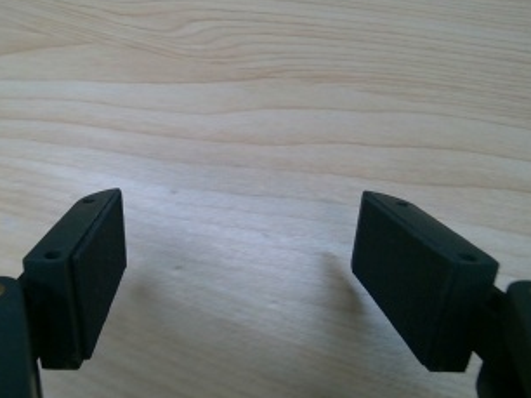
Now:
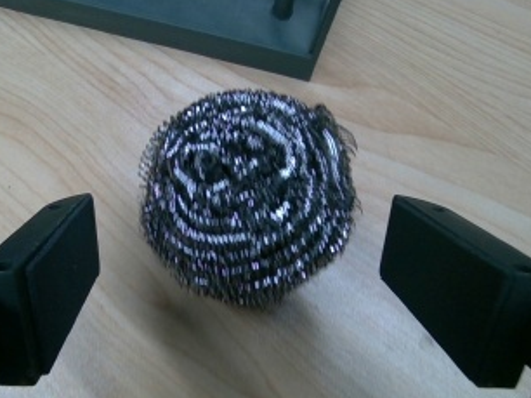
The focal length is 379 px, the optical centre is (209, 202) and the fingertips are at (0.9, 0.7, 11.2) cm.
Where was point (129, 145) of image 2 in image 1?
out of view
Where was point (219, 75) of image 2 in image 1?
out of view
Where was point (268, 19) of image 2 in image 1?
out of view
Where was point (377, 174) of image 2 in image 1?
out of view
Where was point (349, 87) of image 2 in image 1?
out of view
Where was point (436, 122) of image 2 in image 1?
[35, 35]
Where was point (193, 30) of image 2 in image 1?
out of view
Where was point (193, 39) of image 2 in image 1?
out of view
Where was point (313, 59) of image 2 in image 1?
out of view
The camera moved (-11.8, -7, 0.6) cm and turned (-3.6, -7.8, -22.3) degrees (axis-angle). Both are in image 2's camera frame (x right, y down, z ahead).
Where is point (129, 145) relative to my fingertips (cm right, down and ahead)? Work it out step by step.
Match in image 1: out of view, so can't triangulate
Estimated depth: about 15.5 cm
Right of the camera = (x - centre x) * depth / focal length = (129 - 209) * 15.5 / 379 = -3.3 cm
Down from the camera = (y - centre y) * depth / focal length = (145 - 202) * 15.5 / 379 = -2.3 cm
From the fingertips = (right, down, depth) - fingertips = (-3.3, -2.3, 15.5) - (0.9, 0.7, 11.2) = (-4.2, -3.0, 4.3) cm
Is that point where the fingertips would close? no
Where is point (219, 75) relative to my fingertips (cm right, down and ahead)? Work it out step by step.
Match in image 1: out of view, so can't triangulate
Estimated depth: about 17.1 cm
Right of the camera = (x - centre x) * depth / focal length = (219 - 209) * 17.1 / 379 = 0.5 cm
Down from the camera = (y - centre y) * depth / focal length = (75 - 202) * 17.1 / 379 = -5.7 cm
From the fingertips = (right, down, depth) - fingertips = (0.5, -5.7, 17.1) - (0.9, 0.7, 11.2) = (-0.4, -6.4, 5.9) cm
Is that point where the fingertips would close? no
